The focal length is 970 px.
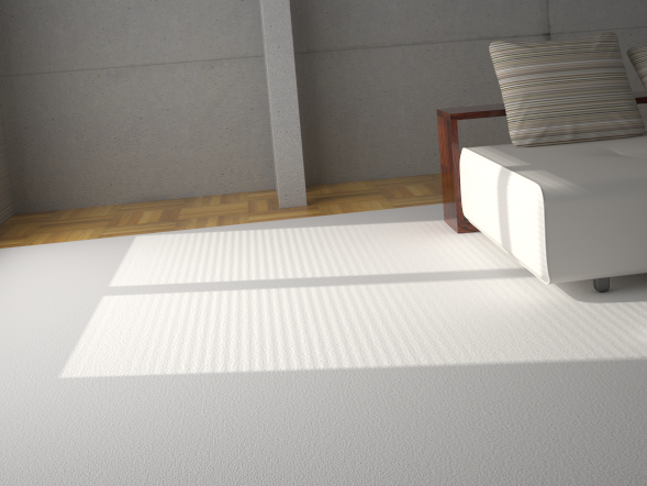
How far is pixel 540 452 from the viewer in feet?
9.26

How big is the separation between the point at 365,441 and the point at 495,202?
2105 millimetres

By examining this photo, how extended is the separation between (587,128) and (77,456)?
3.38 meters

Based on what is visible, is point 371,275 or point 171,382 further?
point 371,275

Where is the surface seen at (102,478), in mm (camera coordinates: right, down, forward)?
(-639, 680, 2970)

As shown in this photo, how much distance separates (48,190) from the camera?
7.88 meters

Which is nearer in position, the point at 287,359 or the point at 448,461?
the point at 448,461

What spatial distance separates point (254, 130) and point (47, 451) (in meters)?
4.96

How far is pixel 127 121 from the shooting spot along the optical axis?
25.6 feet

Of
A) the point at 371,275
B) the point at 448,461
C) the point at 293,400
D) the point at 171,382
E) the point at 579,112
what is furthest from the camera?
the point at 579,112

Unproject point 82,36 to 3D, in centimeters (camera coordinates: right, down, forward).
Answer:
(-188, -162, 766)

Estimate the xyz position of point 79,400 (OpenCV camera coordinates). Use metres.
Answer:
(-0.87, 0.56, 3.63)

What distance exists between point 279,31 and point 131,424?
4.07 metres

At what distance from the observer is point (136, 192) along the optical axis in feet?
26.0

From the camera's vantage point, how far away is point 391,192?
735 centimetres

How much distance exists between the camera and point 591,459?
2.75 metres

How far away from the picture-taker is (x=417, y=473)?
2782 millimetres

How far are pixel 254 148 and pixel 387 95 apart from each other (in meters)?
1.18

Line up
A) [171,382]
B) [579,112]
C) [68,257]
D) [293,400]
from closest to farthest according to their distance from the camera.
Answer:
1. [293,400]
2. [171,382]
3. [579,112]
4. [68,257]

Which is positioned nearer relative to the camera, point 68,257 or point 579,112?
point 579,112

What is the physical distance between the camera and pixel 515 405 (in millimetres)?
3174

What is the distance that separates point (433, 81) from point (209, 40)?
1855 mm

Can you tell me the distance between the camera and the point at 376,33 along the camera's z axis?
25.7ft
